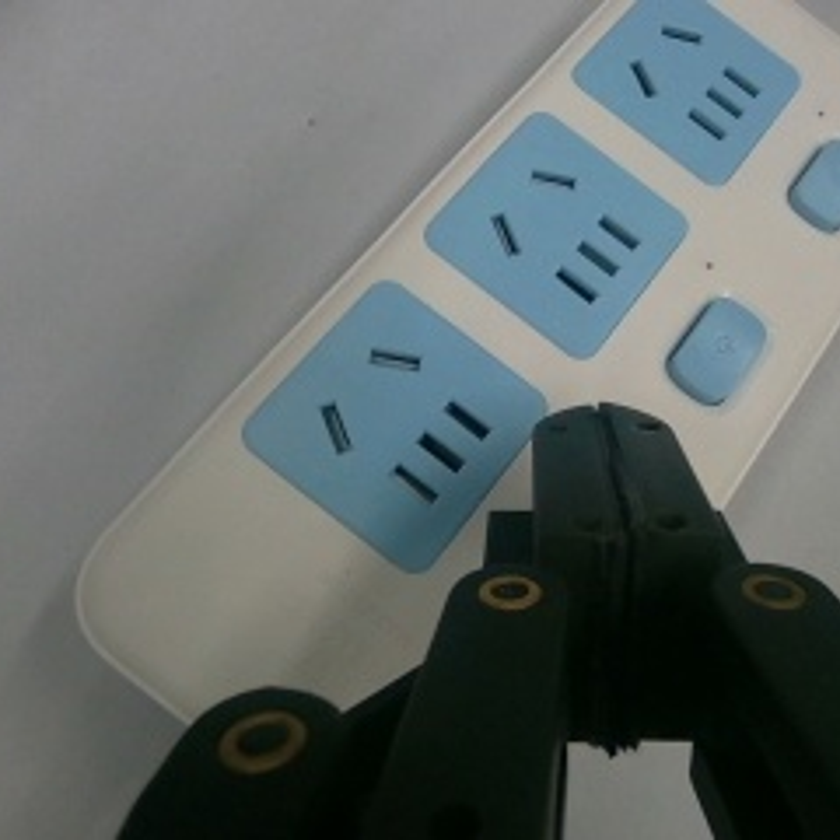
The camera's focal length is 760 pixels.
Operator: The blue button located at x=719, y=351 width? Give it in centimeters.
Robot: 1.2 centimeters
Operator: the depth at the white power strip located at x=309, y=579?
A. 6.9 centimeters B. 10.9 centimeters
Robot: B. 10.9 centimeters
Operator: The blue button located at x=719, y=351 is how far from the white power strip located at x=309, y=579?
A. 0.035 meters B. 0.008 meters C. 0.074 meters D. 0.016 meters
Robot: C. 0.074 meters
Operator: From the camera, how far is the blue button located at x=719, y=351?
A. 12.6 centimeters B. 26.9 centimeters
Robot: A. 12.6 centimeters
